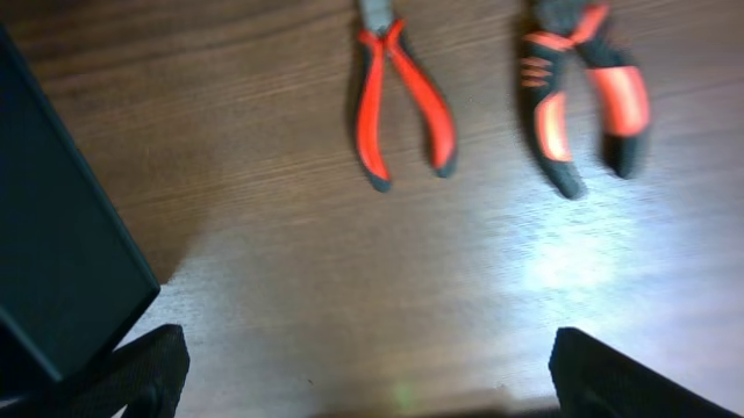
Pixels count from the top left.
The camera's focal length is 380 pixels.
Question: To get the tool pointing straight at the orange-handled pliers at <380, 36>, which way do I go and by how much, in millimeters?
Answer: 5 mm right, 71 mm up

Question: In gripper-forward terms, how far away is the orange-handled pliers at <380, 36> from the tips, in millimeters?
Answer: 123 mm

